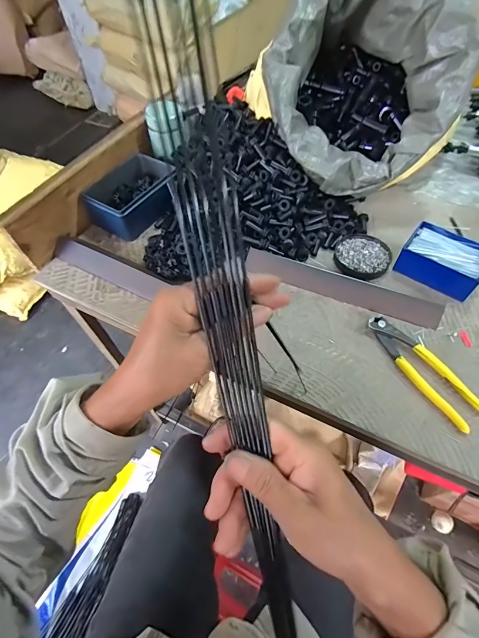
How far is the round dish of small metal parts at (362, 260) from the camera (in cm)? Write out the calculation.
Edge pixels: (333, 257), (392, 257)
True size ≈ 9.2 cm
Size in the image = 392 − 333 = 59 px
Focal length ≈ 340 px
Depth = focal length × true size ÷ size in the image = 340 × 9.2 ÷ 59 = 53.0 cm
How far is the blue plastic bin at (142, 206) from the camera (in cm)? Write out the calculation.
Edge pixels: (96, 225), (168, 164)
True size ≈ 16.5 cm
Size in the image = √((168 − 96)² + (225 − 164)²) = 94 px
Depth = focal length × true size ÷ size in the image = 340 × 16.5 ÷ 94 = 59.7 cm
